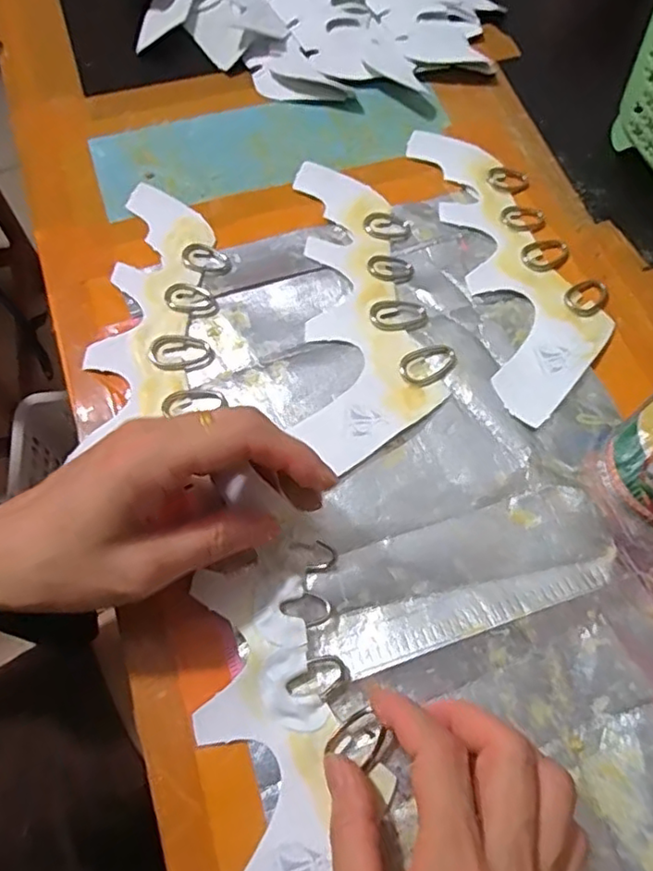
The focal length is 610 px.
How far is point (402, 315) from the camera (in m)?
0.347
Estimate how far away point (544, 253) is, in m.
0.374
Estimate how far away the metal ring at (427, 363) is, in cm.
33.5
